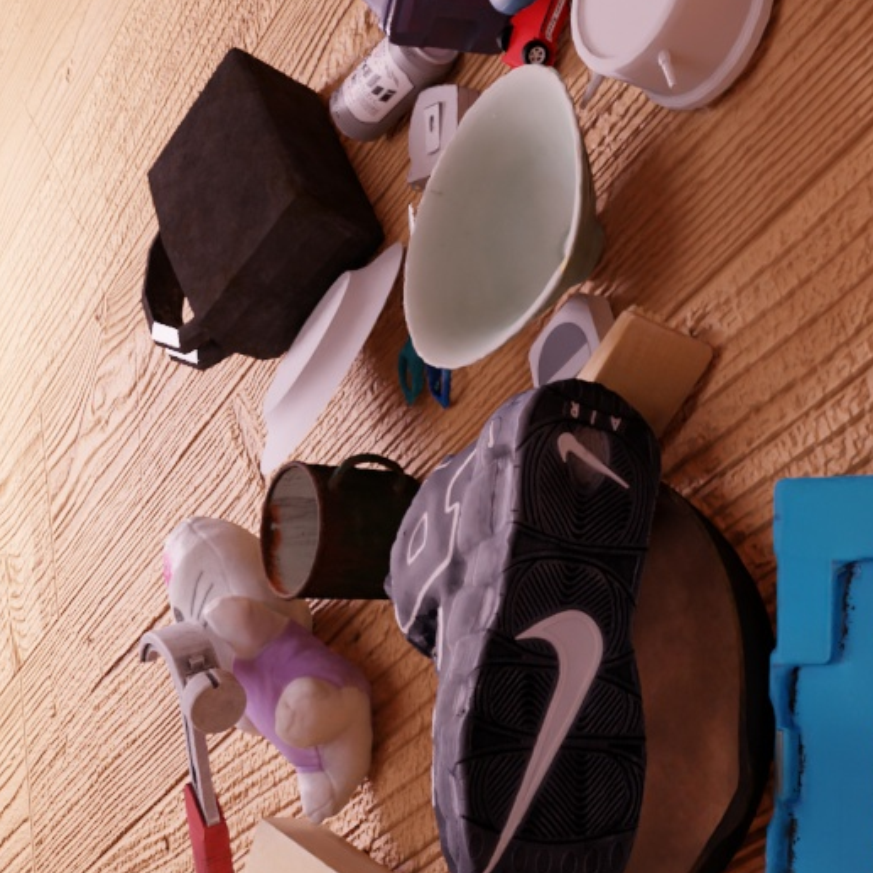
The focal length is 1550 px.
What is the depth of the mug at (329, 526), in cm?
95.6
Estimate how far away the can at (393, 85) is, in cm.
102.1
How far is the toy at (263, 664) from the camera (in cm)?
101.5
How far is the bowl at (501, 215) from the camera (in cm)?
83.9
